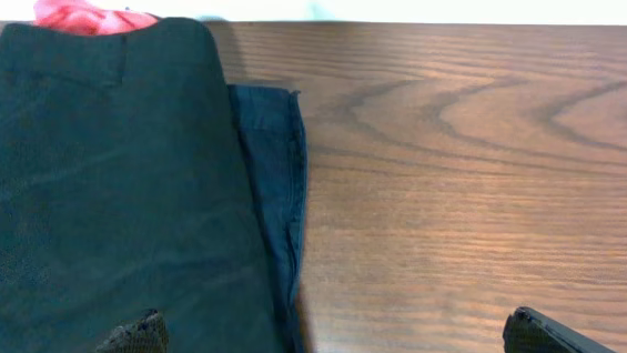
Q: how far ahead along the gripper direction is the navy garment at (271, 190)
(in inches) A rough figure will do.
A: ~7 in
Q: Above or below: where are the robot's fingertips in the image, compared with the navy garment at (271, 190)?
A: below
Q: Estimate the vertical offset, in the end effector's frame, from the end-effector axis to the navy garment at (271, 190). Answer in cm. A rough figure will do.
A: down 5 cm
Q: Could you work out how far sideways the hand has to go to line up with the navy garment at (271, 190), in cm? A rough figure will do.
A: left 5 cm
